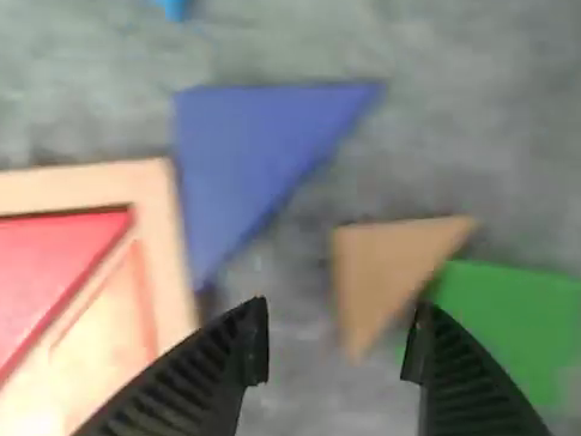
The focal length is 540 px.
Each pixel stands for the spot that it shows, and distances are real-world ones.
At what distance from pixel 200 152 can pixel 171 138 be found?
0.48 inches

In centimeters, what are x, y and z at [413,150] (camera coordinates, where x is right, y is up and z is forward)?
(3.0, 1.7, 13.5)

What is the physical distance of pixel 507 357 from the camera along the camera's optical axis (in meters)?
0.135

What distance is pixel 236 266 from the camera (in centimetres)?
13.7

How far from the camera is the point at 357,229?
0.131 meters

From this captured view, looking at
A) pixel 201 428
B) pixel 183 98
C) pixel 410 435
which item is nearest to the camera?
pixel 201 428

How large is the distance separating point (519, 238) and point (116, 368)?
105 mm

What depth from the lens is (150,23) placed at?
130mm

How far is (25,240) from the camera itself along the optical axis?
12.6 cm

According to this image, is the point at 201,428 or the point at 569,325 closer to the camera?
the point at 201,428

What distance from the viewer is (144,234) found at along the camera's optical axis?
4.98 inches

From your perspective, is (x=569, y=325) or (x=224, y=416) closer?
(x=224, y=416)

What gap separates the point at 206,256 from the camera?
128 mm

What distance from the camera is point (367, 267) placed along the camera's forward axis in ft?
0.429

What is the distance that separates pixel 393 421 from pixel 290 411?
27 mm

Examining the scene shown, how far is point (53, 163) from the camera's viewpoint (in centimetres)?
13.3

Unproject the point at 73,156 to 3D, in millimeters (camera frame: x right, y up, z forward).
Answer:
(-53, 15, 133)

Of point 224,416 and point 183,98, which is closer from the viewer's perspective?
point 224,416

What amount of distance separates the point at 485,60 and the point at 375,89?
2.9 centimetres

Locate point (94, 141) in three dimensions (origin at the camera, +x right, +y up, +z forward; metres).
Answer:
(-0.048, 0.018, 0.133)

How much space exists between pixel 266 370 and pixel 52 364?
55mm

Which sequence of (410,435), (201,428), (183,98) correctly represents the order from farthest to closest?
1. (410,435)
2. (183,98)
3. (201,428)
